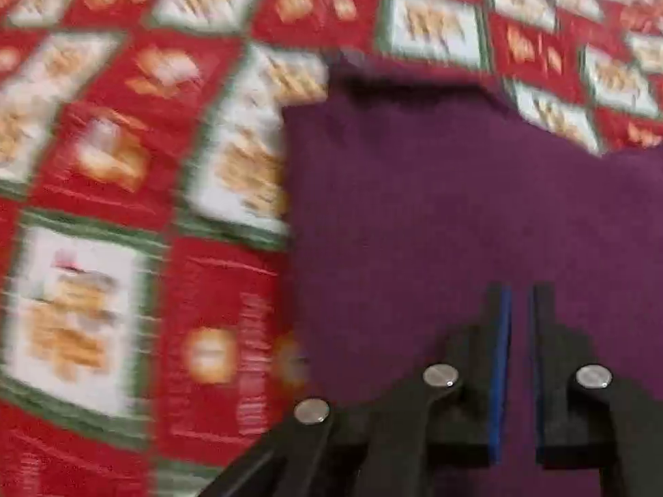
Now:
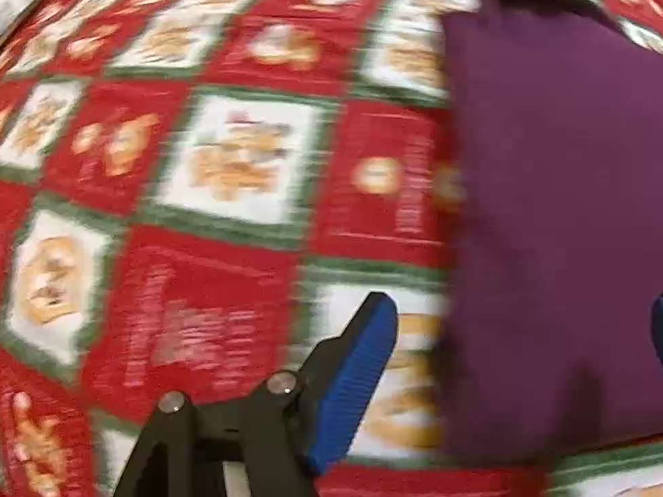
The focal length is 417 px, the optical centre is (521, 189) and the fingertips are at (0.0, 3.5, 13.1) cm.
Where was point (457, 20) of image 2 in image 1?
[303, 119]
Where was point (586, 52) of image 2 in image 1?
[460, 149]
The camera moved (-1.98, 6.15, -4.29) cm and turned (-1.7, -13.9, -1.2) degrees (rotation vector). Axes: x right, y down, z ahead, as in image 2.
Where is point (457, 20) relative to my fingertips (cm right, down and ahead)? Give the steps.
In image 1: (303, 119)
Lens distortion: large, but it has little effect on this depth
Corrected for the turn = (303, 119) rotated by (1.7, 13.9, 1.2) degrees = (420, 110)
Parallax in y = 110 - 20 = 90 px
Pixels from centre = 110 - 189 = -79 px
Depth = (focal length × move down - pixels from centre × move ahead) / parallax = (417 × 6.15 - (-79) × (-4.29)) / 90 = (2564.55 - 338.91) / 90 = 2225.64 / 90 = 24.7 cm
Right of the camera ≈ -4.0 cm
Down from the camera ≈ -10.7 cm
From the fingertips = (right, down, depth) - fingertips = (-4.0, -10.7, 24.7) - (0.0, 3.5, 13.1) = (-4.0, -14.2, 11.6) cm
Between the fingers? no
